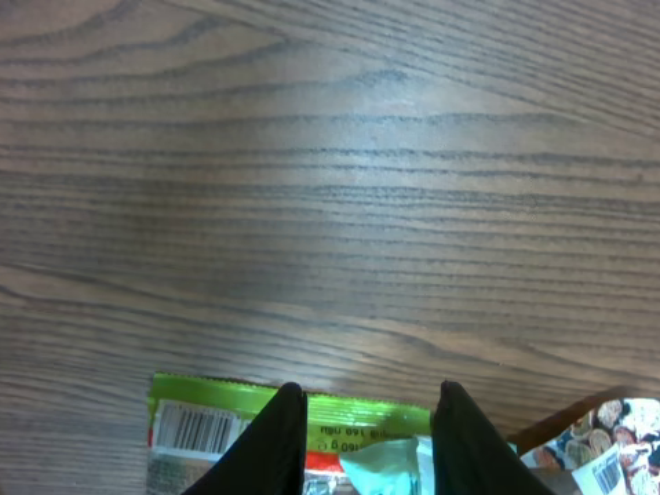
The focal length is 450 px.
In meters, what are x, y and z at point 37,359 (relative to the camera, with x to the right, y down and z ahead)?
(-0.134, 0.051, 0.215)

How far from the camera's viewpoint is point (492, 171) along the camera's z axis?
0.711 ft

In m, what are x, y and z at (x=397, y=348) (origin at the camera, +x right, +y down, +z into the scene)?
(0.036, 0.052, 0.232)

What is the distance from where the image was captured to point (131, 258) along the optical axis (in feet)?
0.686

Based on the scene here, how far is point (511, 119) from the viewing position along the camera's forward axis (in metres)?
0.212

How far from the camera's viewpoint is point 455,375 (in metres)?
0.239

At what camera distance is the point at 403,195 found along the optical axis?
0.215 meters

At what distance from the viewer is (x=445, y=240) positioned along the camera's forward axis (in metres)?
0.222

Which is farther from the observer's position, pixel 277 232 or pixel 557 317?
pixel 557 317

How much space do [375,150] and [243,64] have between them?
6.9cm

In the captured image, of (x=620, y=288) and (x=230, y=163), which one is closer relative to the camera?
(x=230, y=163)

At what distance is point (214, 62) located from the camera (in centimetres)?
19.5

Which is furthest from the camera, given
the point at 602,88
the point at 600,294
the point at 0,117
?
the point at 600,294

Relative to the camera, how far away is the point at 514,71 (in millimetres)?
207

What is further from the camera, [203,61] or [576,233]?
[576,233]

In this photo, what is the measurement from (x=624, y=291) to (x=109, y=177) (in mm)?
269

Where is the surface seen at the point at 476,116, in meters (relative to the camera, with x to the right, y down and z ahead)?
(0.070, -0.063, 0.210)

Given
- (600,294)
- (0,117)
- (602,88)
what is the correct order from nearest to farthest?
(0,117), (602,88), (600,294)

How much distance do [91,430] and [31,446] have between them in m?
0.028

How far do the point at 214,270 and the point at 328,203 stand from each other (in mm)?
62

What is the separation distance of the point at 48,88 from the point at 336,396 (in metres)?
0.191

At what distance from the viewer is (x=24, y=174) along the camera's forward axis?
19.8 centimetres

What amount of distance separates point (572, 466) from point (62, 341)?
268 millimetres
